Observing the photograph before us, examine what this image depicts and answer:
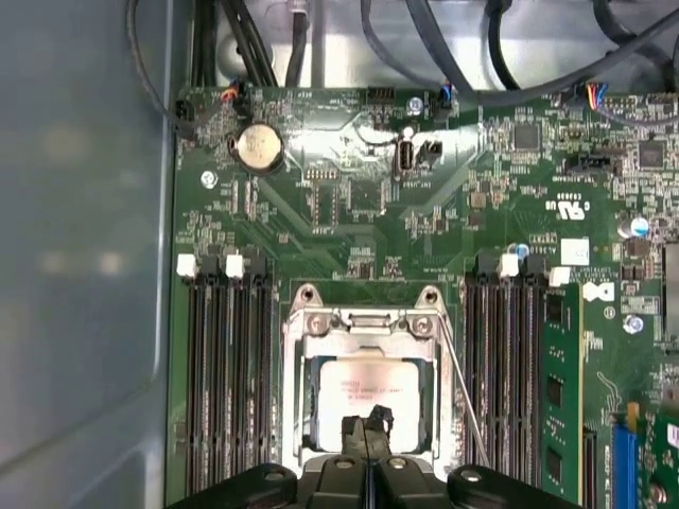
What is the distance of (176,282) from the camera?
19.0 cm

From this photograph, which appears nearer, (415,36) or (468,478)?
(468,478)

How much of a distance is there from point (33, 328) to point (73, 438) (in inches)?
1.60

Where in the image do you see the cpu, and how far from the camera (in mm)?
[366,385], 183 mm

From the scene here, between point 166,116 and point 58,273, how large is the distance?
83 millimetres

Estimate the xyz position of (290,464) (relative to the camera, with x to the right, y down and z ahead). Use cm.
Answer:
(-2.1, 9.2, 18.7)

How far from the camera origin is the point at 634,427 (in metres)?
0.180

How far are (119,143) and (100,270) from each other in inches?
1.87

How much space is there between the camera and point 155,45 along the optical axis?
0.178 meters

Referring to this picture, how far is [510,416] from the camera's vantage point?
7.36 inches

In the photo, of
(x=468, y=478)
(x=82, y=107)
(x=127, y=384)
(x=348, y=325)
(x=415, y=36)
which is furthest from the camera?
(x=415, y=36)

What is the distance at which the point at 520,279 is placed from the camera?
0.610 ft

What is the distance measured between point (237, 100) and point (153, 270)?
8.2 centimetres

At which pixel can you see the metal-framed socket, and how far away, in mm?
[299, 351], 187 mm

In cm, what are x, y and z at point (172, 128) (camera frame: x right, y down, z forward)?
(-7.6, -6.0, 19.1)

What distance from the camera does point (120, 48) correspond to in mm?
152

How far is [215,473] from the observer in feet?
0.617

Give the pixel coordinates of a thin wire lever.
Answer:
[473, 416]

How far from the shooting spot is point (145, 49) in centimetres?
17.0

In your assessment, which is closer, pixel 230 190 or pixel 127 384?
pixel 127 384
